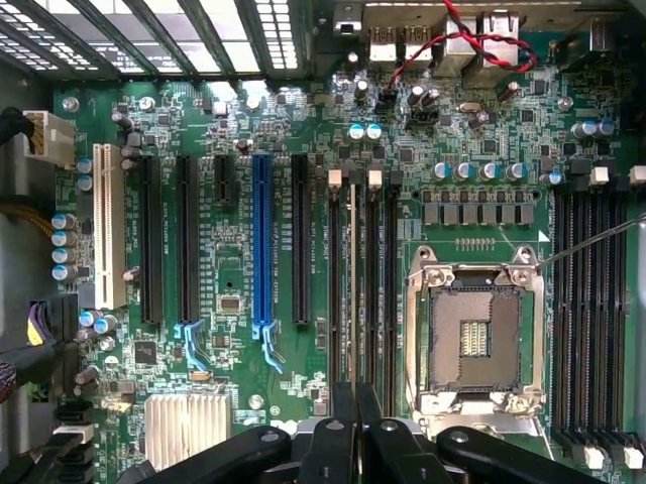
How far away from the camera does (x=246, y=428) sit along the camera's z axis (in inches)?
8.70

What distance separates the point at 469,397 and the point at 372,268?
9.0cm

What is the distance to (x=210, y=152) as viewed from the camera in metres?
0.217

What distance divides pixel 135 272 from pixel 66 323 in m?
0.044

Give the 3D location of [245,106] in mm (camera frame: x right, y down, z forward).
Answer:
(-42, -77, 217)

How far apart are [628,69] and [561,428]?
0.201 m

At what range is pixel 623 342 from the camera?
0.705ft

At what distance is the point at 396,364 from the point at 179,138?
0.172 m

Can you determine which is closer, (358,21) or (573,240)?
(358,21)

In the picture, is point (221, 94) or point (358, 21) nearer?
point (358, 21)

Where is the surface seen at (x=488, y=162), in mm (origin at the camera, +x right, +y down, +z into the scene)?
(91, -46, 217)

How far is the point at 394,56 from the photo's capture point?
0.199m

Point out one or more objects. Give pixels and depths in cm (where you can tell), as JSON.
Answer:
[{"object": "open CPU socket", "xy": [474, 338], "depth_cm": 21.9}, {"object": "ram", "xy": [353, 283]}]

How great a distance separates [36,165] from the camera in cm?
21.0

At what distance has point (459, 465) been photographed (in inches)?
3.49

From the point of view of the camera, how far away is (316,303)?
21.9cm

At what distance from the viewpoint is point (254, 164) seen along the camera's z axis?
0.210 metres

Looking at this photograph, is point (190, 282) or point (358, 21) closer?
point (358, 21)
